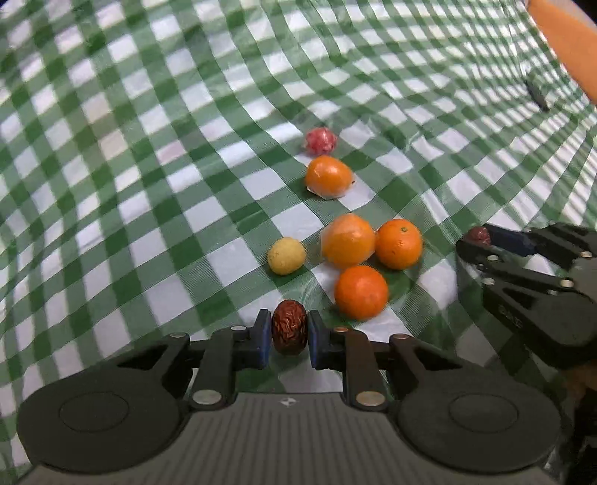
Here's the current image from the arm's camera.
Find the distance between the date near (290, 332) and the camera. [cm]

About 13.2 cm.

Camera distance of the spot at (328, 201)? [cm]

About 24.0 cm.

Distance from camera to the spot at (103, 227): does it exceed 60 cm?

No.

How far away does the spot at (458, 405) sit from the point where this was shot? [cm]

About 4.9 cm.

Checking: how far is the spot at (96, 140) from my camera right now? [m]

About 0.268 m.

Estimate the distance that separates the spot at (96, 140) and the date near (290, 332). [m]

About 0.332 m.

